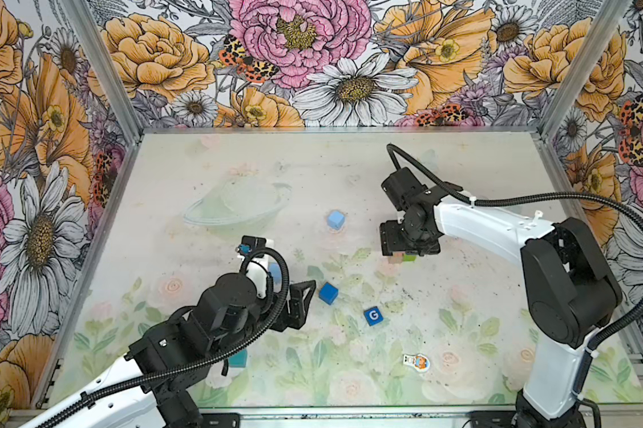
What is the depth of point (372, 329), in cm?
87.9
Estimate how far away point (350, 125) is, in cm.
127.6
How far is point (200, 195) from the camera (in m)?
1.100
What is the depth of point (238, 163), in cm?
116.4
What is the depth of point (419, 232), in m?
0.778
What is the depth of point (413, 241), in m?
0.818
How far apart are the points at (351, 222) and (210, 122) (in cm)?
52.8
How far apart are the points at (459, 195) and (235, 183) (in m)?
0.639
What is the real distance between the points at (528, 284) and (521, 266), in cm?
2.8
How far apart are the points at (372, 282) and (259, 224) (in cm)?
30.2
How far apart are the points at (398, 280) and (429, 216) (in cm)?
30.2
